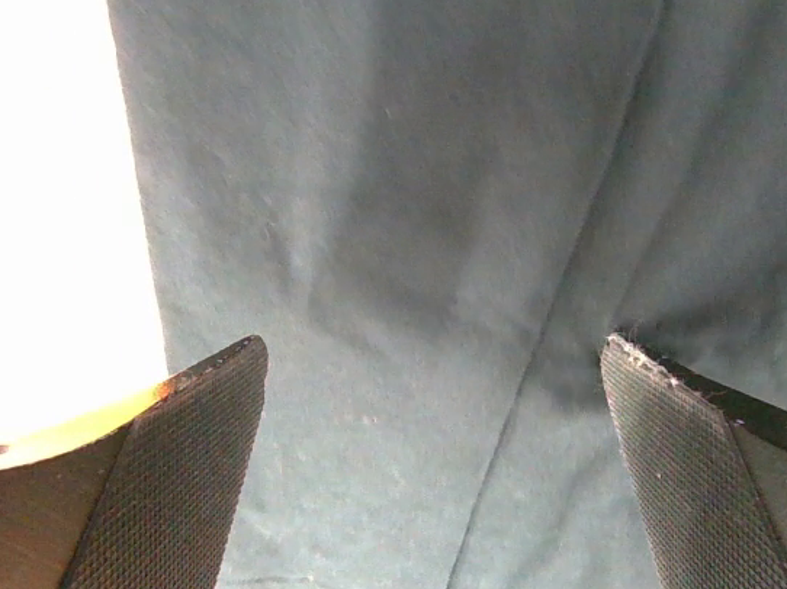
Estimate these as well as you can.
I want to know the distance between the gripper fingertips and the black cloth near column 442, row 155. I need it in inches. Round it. Around 2 in.
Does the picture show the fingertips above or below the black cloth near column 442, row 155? Below.
